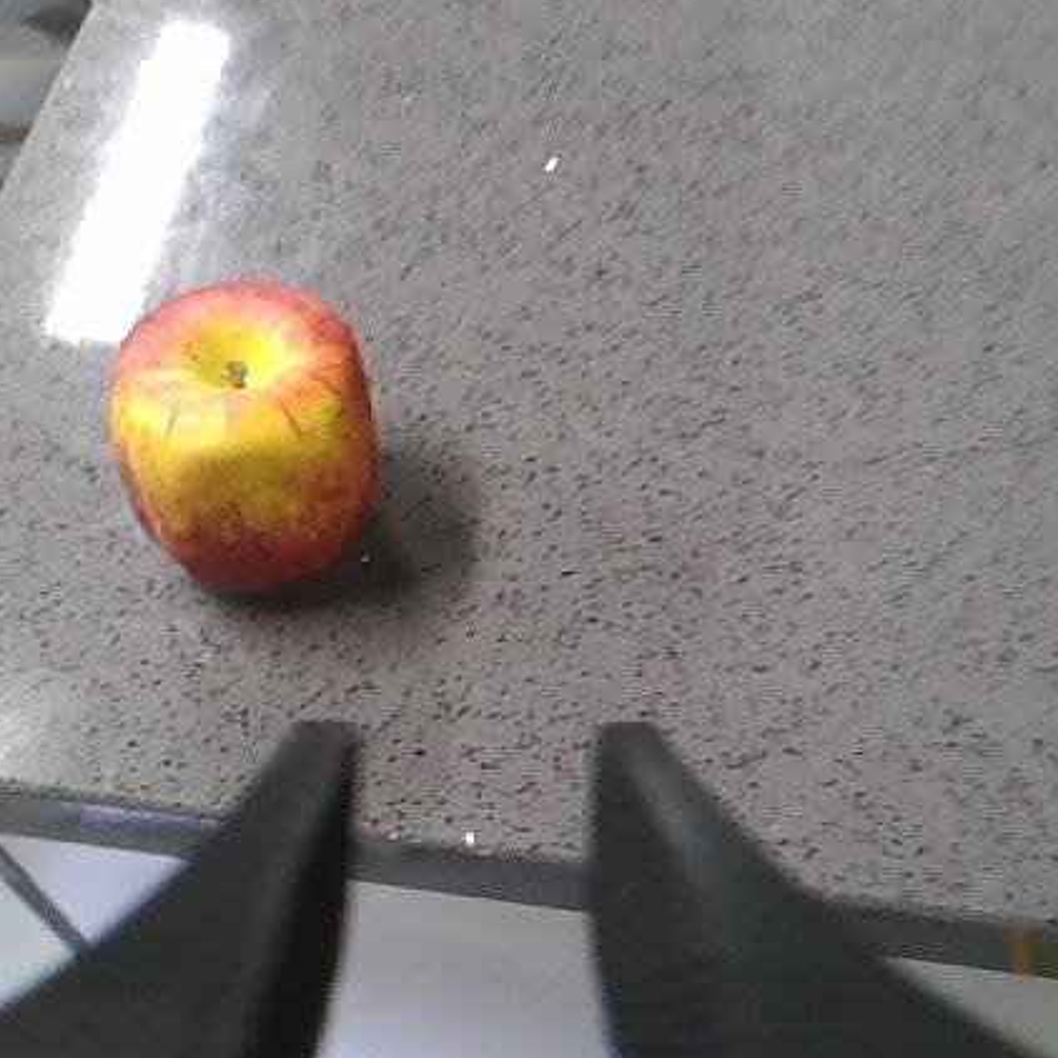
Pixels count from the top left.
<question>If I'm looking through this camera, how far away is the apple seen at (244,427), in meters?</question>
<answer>0.295</answer>
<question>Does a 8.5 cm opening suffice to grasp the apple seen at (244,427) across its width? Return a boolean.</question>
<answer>true</answer>
